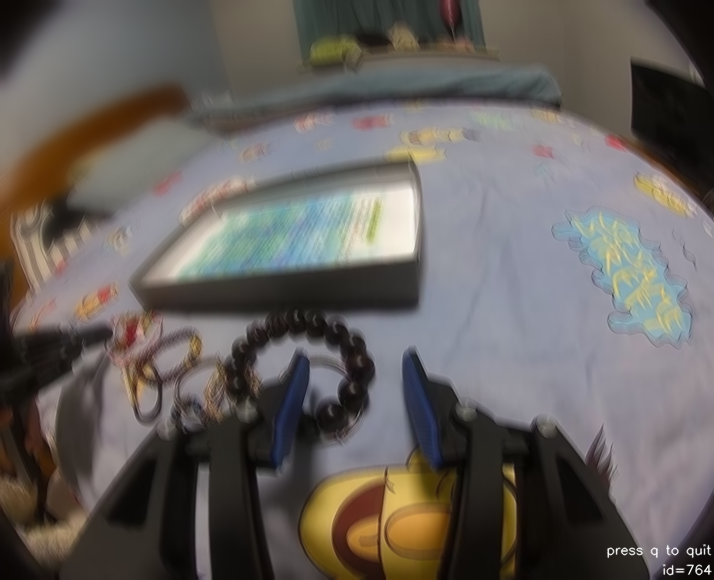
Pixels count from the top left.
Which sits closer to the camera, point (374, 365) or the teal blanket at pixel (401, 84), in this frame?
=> Point (374, 365) is closer to the camera.
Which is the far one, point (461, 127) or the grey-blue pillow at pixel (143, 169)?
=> The grey-blue pillow at pixel (143, 169), it's more distant.
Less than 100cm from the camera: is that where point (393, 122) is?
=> Yes.
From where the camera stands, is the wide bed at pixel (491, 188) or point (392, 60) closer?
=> The closer one is the wide bed at pixel (491, 188).
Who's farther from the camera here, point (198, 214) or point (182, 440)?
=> Point (198, 214) is the more distant one.
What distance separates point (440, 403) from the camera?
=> Its depth is about 8.1cm.
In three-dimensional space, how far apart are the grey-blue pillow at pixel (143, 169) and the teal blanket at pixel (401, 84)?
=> I get 105.5cm.
